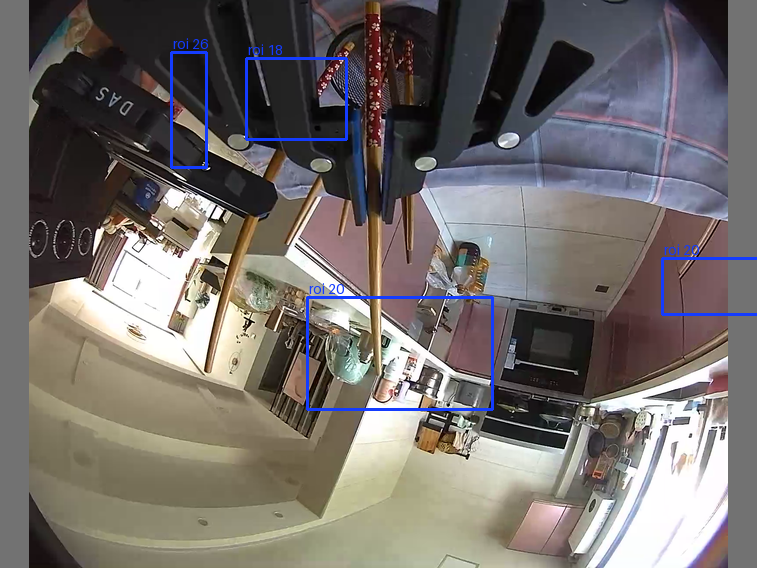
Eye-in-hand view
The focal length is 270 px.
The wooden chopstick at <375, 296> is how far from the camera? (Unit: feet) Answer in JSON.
{"value_ft": 0.5}
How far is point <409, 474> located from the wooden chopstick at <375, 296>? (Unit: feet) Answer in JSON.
{"value_ft": 9.7}
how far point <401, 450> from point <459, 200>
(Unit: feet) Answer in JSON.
{"value_ft": 7.4}
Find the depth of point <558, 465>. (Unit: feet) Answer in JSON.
{"value_ft": 5.4}
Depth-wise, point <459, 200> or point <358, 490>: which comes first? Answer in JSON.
{"value": "point <459, 200>"}
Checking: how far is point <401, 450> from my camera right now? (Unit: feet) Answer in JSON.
{"value_ft": 7.4}
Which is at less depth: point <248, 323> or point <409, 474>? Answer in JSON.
{"value": "point <409, 474>"}
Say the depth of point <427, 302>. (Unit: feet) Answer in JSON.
{"value_ft": 5.5}
